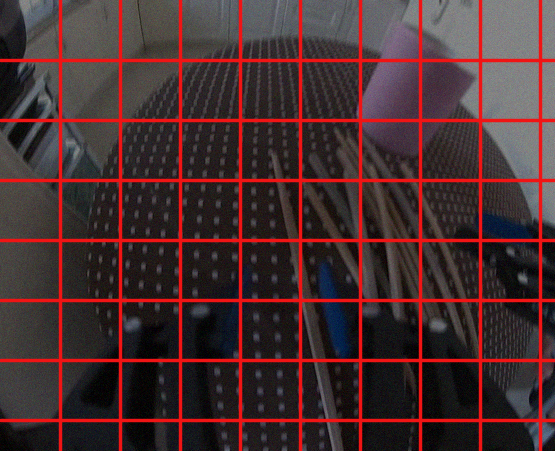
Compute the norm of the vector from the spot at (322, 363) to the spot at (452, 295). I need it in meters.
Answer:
0.120 m
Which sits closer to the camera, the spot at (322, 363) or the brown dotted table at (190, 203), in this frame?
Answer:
The spot at (322, 363)
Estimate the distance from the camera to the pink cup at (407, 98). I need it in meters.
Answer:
0.145 m
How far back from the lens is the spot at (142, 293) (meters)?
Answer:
0.127 m
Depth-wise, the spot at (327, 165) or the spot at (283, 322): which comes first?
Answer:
The spot at (283, 322)
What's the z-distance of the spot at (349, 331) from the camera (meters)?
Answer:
0.071 m
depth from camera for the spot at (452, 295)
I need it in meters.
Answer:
0.145 m
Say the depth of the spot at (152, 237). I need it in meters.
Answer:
0.142 m
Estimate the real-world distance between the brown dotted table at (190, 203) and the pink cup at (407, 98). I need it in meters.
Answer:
0.186 m
